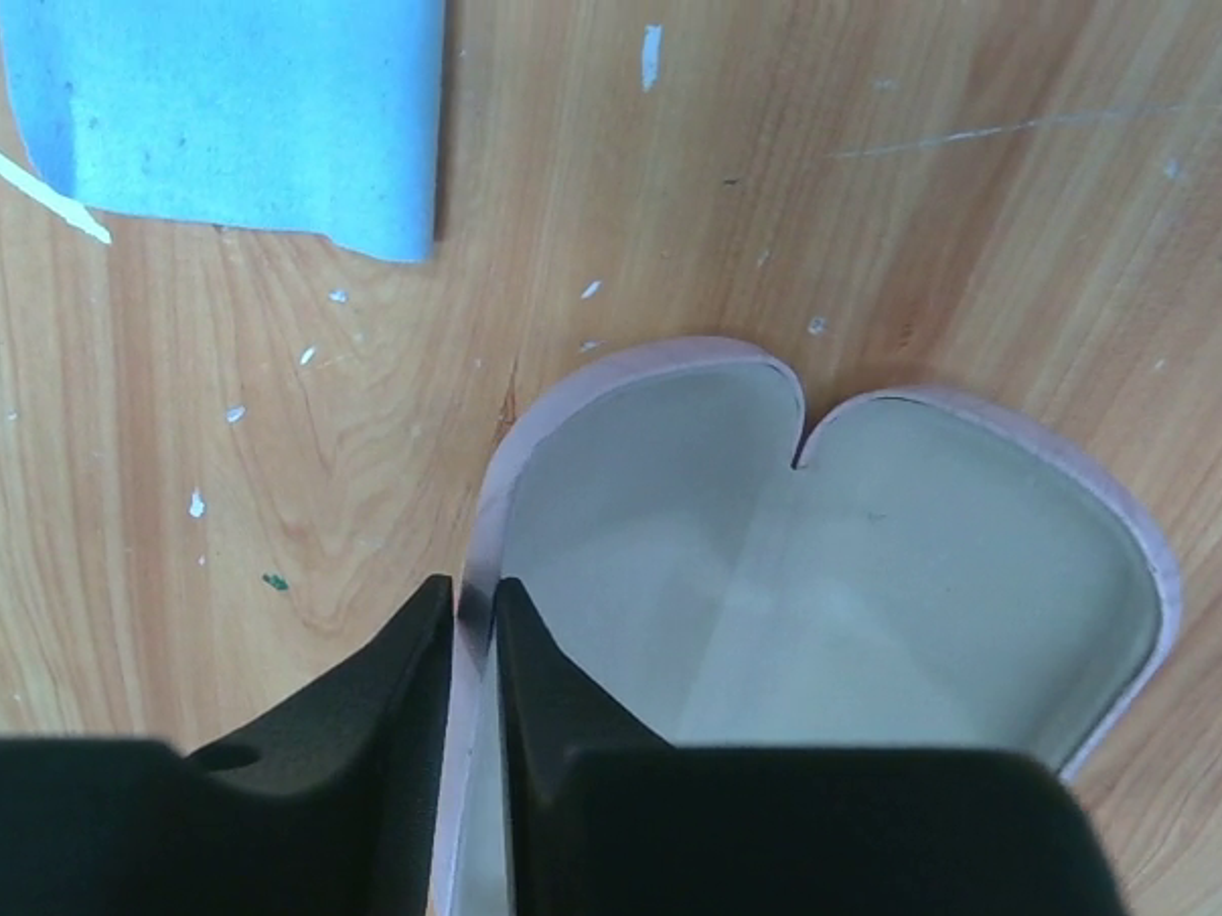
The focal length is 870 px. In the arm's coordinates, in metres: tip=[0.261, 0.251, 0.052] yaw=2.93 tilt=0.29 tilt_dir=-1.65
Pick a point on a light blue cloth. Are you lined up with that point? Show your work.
Light blue cloth: pixel (232, 112)
Going straight down, the gripper lands at: (484, 483)
Error right in the image ≈ -0.039 m
Error up in the image ≈ 0.071 m
Image right, in the arm's axes = (cos(yaw), sin(yaw)) = (cos(2.93), sin(2.93)) = (-0.978, 0.210)
Image up, in the arm's axes = (-sin(yaw), cos(yaw)) = (-0.210, -0.978)
Move = error right × image right + error up × image up = -0.039 × (-0.978, 0.210) + 0.071 × (-0.210, -0.978) = (0.023, -0.078) m
New position = tip + move = (0.261, 0.251) + (0.023, -0.078) = (0.284, 0.173) m
Distance to move = √(0.023² + (-0.078)²) = 0.081 m
Lined up (within 0.02 m)? 0.081 ≥ 0.02, so no
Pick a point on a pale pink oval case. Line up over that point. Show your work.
Pale pink oval case: pixel (892, 586)
Going straight down, the gripper lands at: (484, 483)
Error right in the image ≈ 0.085 m
Error up in the image ≈ -0.019 m
Image right, in the arm's axes = (cos(yaw), sin(yaw)) = (cos(2.93), sin(2.93)) = (-0.978, 0.210)
Image up, in the arm's axes = (-sin(yaw), cos(yaw)) = (-0.210, -0.978)
Move = error right × image right + error up × image up = 0.085 × (-0.978, 0.210) + (-0.019) × (-0.210, -0.978) = (-0.079, 0.036) m
New position = tip + move = (0.261, 0.251) + (-0.079, 0.036) = (0.182, 0.287) m
Distance to move = √((-0.079)² + 0.036²) = 0.087 m
Lined up already (within 0.02 m)? 0.087 ≥ 0.02, so no
